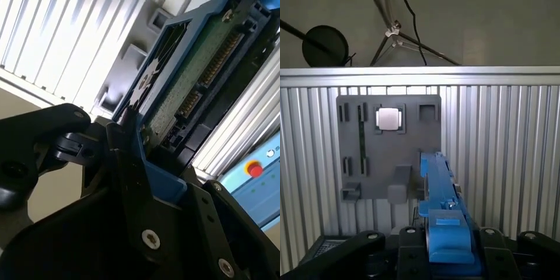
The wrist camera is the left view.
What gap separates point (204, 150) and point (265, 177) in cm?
15.4

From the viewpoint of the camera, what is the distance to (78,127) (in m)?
0.101

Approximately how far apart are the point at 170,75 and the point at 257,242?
0.293 feet

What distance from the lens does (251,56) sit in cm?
10.0

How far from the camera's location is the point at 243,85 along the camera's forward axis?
103 mm

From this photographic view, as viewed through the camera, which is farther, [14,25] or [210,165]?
[210,165]

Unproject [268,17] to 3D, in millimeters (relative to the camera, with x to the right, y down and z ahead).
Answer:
(54, -51, 96)

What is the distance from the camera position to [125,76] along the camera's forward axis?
44.0 centimetres

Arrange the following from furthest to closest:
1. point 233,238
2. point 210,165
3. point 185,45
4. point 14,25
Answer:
point 210,165, point 14,25, point 185,45, point 233,238

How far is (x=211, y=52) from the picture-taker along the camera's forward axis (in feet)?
0.347

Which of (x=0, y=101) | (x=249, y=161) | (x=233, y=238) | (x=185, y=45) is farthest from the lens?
(x=0, y=101)

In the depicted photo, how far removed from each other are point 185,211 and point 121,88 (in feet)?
1.250

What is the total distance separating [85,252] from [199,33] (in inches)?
4.61

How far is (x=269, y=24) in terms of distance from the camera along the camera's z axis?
3.79 inches

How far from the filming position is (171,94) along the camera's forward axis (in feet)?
0.402

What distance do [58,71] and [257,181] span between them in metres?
0.494

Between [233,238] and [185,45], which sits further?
[185,45]

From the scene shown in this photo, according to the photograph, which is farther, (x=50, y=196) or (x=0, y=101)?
(x=50, y=196)

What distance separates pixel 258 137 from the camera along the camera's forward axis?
0.527 metres

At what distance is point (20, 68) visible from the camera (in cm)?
42.5

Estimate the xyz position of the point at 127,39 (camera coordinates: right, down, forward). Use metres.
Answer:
(-0.022, -0.183, 0.419)

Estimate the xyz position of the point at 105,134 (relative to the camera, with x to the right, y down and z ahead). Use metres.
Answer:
(-0.017, -0.003, 0.112)

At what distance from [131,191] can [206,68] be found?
6.7cm
